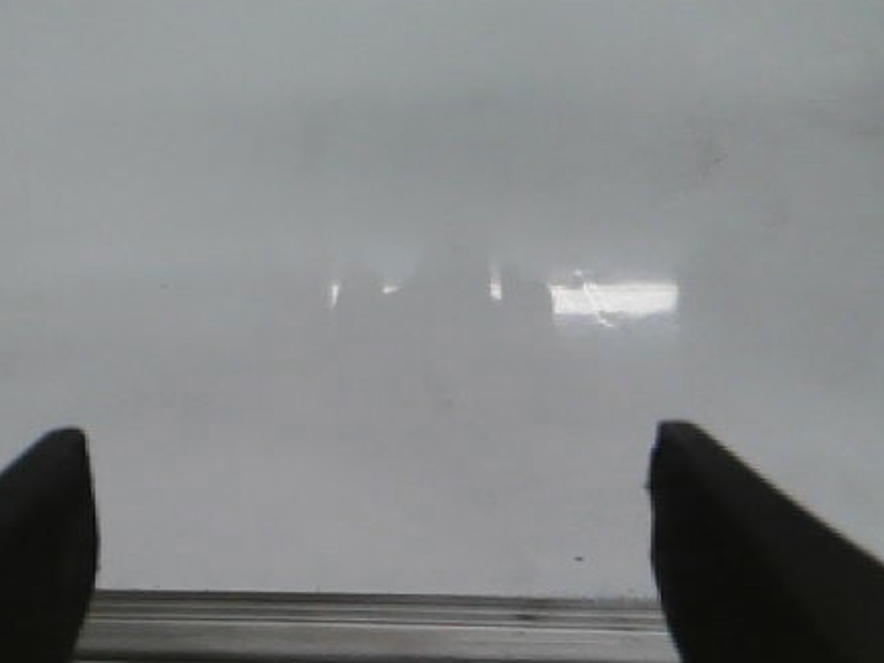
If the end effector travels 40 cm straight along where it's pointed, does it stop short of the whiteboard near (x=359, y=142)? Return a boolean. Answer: False
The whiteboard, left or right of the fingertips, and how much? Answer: 0.4 cm to the left.
